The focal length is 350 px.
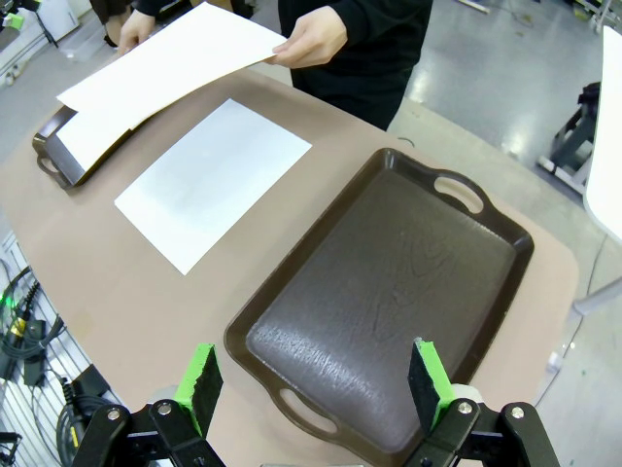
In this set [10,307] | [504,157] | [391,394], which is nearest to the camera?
[391,394]

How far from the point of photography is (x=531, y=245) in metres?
0.418

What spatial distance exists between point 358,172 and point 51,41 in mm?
3541

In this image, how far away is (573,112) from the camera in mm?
1466

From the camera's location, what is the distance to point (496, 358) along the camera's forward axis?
38.2cm

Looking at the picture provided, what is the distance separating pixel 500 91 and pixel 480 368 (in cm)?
178.8

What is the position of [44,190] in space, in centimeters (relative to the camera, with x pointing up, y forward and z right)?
(10.7, 55.4, -50.5)

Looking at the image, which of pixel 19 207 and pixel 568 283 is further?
pixel 19 207

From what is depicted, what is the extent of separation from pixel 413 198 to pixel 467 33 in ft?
6.931

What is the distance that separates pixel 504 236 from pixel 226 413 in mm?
432

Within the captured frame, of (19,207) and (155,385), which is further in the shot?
(19,207)

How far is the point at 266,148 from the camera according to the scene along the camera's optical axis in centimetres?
52.3

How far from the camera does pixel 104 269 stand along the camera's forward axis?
46.2 cm

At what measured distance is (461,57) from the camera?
1753 millimetres

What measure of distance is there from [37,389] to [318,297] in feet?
1.766

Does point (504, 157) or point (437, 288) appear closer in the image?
point (437, 288)

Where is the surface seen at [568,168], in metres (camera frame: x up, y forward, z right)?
(0.363, 1.329, 1.264)

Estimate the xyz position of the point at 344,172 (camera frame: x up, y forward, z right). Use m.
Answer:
(0.102, 0.491, 0.058)

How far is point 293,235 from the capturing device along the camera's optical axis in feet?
1.502

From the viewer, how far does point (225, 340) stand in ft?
1.306

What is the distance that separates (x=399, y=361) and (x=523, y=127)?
1.649m

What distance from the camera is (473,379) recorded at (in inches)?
14.84

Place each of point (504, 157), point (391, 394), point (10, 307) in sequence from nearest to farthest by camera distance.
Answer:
point (391, 394), point (10, 307), point (504, 157)
